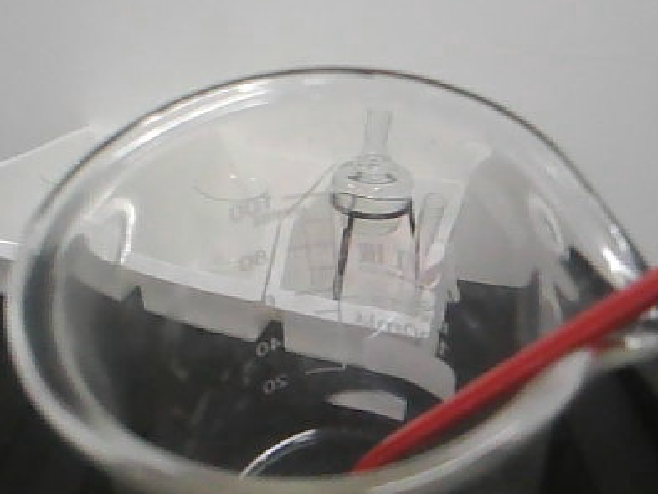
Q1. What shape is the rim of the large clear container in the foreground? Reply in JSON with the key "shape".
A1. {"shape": "round"}

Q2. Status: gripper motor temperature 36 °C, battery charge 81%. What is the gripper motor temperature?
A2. 36 °C

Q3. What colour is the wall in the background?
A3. The wall is a pale grey or off-white.

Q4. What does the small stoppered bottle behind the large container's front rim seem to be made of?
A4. It seems to be made of clear glass.

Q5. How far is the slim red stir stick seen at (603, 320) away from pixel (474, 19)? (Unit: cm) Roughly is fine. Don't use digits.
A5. Seventy centimetres

